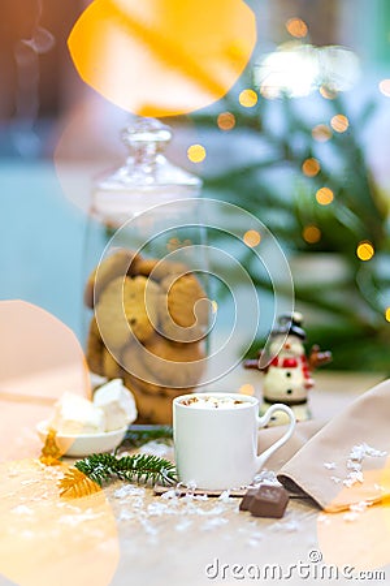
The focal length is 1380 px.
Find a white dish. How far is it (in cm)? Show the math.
Pixel: (83, 440)
Edges: (40, 439), (120, 442)
Apparent size = √((120 − 40)² + (442 − 439)²) = 80 px
Real size ≈ 6.1 cm
Distance from the camera = focal length × real size ÷ apparent size = 1380 × 6.1 ÷ 80 = 105.2 cm
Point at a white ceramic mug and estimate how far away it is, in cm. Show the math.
Pixel: (221, 440)
Edges: (174, 452), (294, 423)
Apparent size = √((294 − 174)² + (452 − 423)²) = 123 px
Real size ≈ 8.6 cm
Distance from the camera = focal length × real size ÷ apparent size = 1380 × 8.6 ÷ 123 = 96.5 cm
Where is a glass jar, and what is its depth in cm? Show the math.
Pixel: (147, 276)
Edges: (144, 120), (152, 422)
Apparent size = √((152 − 144)² + (422 − 120)²) = 302 px
Real size ≈ 24.8 cm
Distance from the camera = focal length × real size ÷ apparent size = 1380 × 24.8 ÷ 302 = 113.3 cm
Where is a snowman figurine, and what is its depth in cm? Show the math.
Pixel: (287, 369)
Edges: (284, 423), (291, 314)
Apparent size = √((291 − 284)² + (423 − 314)²) = 109 px
Real size ≈ 8.8 cm
Distance from the camera = focal length × real size ÷ apparent size = 1380 × 8.8 ÷ 109 = 111.4 cm
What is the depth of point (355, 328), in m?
1.44
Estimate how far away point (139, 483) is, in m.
0.98
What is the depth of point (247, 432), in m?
0.97
